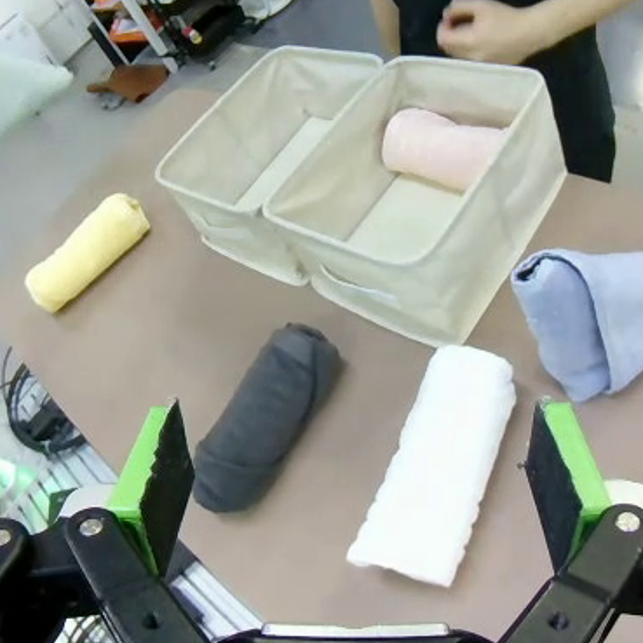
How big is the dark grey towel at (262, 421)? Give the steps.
Physical span ≈ 21.3 cm
Edges: (206, 508), (321, 333)
Span in the image = √((321 − 206)² + (508 − 333)²) = 209 px
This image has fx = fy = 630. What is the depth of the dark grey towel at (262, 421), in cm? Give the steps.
Depth = focal length × physical span ÷ span in the image = 630 × 21.3 ÷ 209 = 64.2 cm
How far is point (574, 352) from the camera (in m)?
0.505
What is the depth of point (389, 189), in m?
0.822
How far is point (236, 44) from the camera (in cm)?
325.5
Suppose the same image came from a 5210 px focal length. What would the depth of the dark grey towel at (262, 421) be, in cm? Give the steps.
Depth = focal length × physical span ÷ span in the image = 5210 × 21.3 ÷ 209 = 531.0 cm
